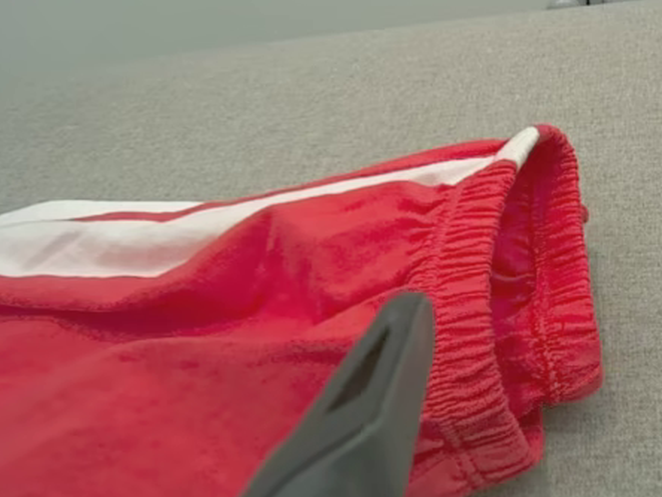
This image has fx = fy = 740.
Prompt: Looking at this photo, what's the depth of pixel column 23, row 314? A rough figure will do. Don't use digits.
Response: thirty-one centimetres

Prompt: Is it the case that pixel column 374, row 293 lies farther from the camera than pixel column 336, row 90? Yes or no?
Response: no

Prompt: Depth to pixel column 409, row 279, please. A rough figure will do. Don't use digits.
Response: twenty centimetres

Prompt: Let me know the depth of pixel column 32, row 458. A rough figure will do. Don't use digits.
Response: twenty-four centimetres

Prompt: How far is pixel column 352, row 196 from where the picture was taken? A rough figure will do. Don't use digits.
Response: twenty-three centimetres

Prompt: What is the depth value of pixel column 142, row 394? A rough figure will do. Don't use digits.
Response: twenty-four centimetres

